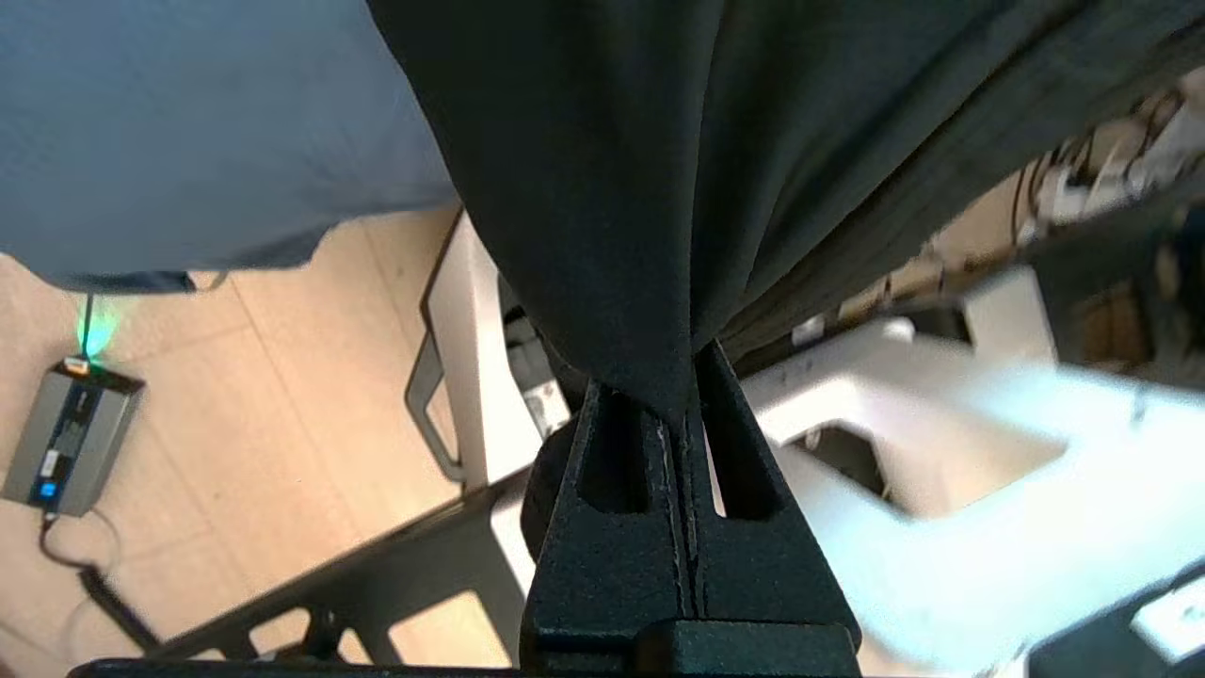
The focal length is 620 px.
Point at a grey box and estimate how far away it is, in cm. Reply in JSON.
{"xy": [66, 434], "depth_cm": 81.9}
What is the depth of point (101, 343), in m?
0.798
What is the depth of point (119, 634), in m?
0.969
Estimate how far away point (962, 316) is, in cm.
38.1
